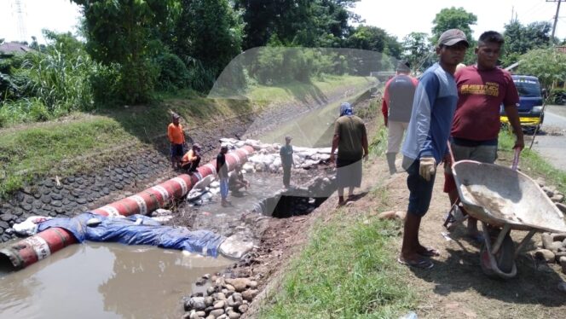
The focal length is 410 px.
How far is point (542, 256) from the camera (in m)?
3.711
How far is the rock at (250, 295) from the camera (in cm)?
524.4
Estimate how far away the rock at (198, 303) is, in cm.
544.5
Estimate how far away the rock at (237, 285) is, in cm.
557.0
